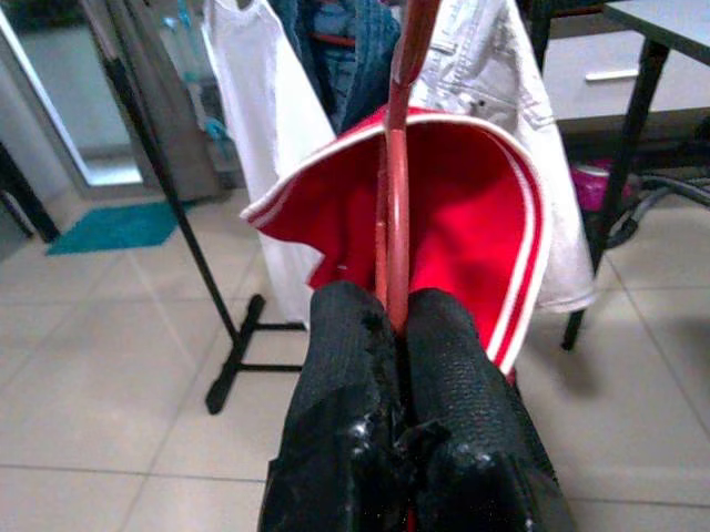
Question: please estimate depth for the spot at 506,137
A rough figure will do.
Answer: Depth: 11 cm.

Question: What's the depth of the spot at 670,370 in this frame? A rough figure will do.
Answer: The camera is 93 cm from the spot at 670,370.

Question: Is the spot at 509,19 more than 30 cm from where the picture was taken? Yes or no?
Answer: yes

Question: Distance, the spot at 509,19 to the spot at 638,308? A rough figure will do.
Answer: Close to 86 cm.

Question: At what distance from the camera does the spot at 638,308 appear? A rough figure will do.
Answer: 107 cm or so.

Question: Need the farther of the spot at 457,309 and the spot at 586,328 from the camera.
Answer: The spot at 586,328, I'd say.

